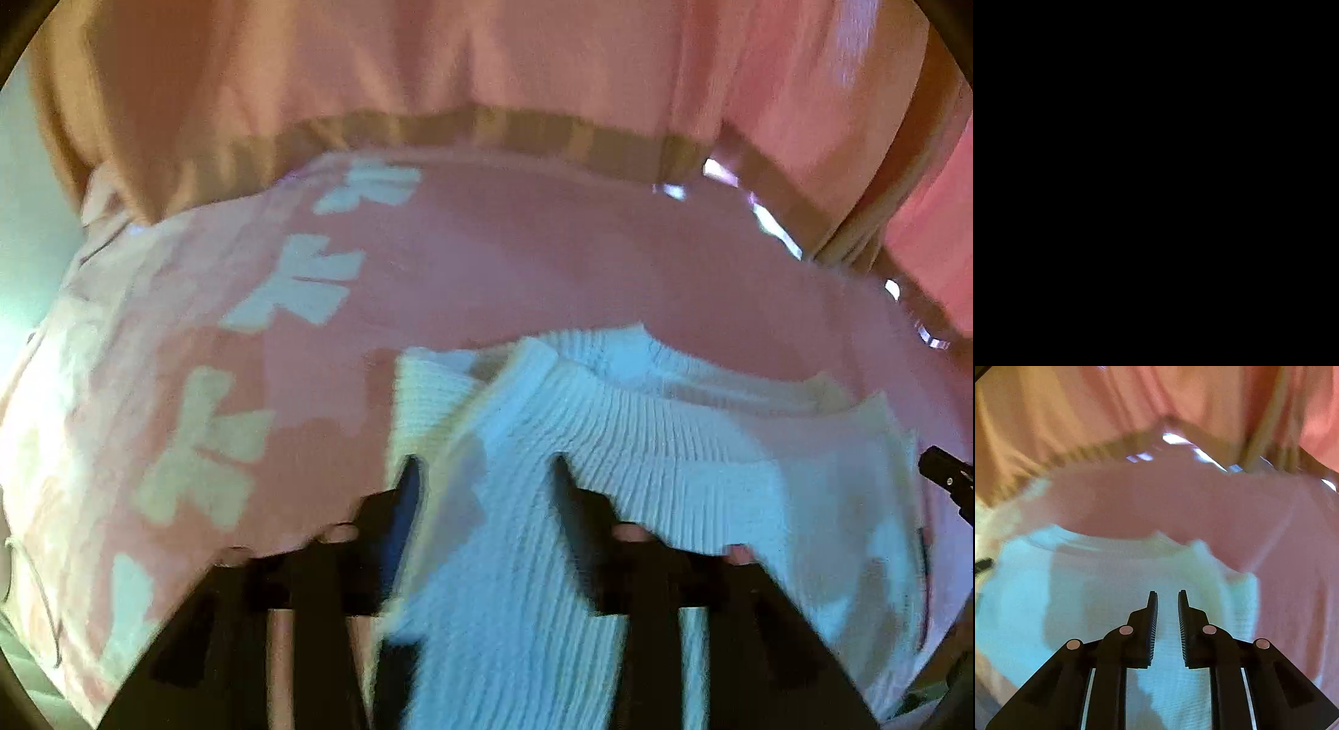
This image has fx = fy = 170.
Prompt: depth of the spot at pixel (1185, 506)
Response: 0.288 m

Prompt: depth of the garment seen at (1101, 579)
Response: 0.214 m

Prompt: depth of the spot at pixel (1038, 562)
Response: 0.247 m

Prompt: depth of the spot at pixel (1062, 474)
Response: 0.420 m

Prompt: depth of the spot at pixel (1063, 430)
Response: 0.303 m

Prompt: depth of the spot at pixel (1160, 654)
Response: 0.155 m

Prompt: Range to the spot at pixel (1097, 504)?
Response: 0.323 m

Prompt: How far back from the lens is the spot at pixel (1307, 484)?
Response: 0.283 m

